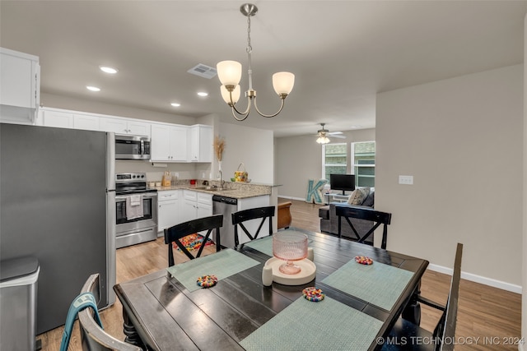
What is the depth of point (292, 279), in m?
1.345
